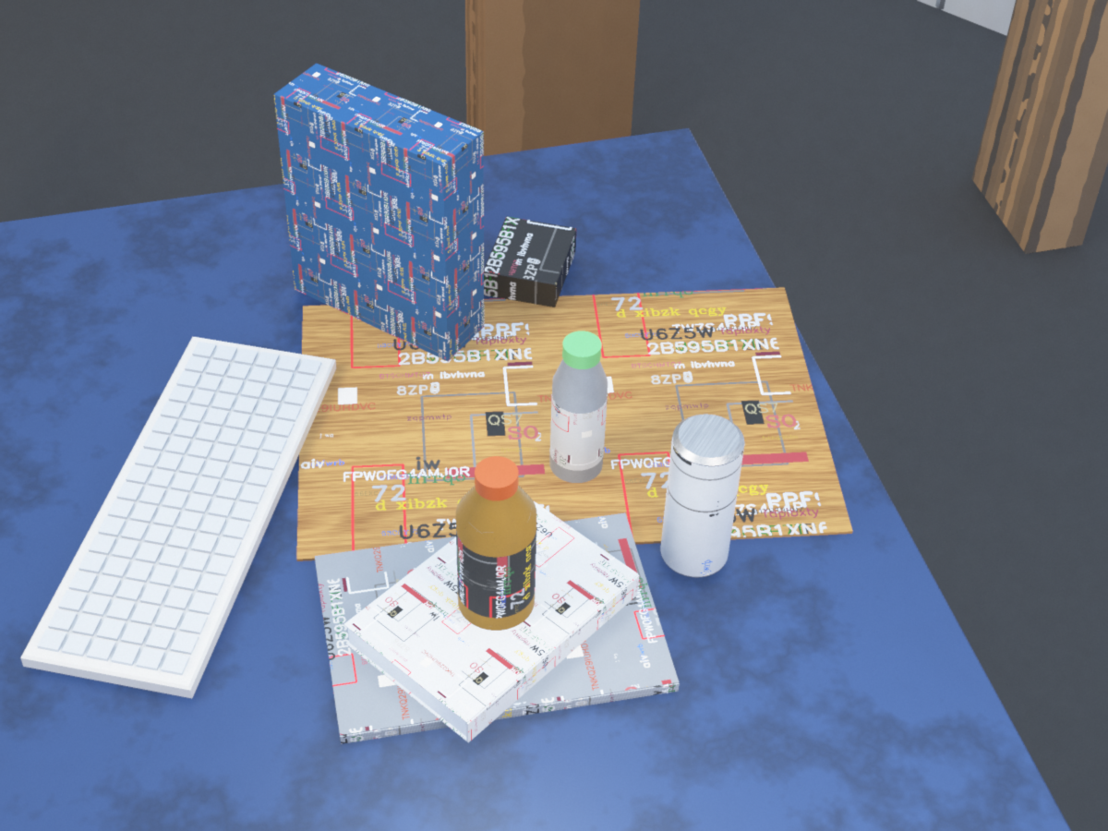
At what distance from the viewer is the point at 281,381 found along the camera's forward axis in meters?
1.451

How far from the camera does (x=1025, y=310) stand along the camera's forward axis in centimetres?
297.1

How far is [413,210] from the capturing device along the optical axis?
140.1 cm

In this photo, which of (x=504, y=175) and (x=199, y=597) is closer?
(x=199, y=597)

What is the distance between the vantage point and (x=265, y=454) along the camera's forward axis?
4.560 feet

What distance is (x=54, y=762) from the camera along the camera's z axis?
120.1 centimetres

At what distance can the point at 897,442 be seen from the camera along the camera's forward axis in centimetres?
273.4

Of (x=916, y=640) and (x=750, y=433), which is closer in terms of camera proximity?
(x=916, y=640)

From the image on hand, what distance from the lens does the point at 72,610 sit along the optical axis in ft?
4.181

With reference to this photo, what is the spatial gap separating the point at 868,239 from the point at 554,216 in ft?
5.123

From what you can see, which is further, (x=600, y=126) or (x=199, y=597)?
(x=600, y=126)

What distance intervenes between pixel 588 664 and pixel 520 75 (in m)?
1.911

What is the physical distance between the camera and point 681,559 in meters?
1.315

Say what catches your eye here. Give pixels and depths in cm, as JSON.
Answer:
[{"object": "can", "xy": [701, 494], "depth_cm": 125.9}]

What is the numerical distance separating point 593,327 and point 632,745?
445 mm

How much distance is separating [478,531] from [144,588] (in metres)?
0.286

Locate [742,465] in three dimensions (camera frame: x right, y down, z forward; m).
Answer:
(0.157, 0.042, 1.418)

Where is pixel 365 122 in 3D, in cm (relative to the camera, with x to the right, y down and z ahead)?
(-15.3, -23.8, 138.5)
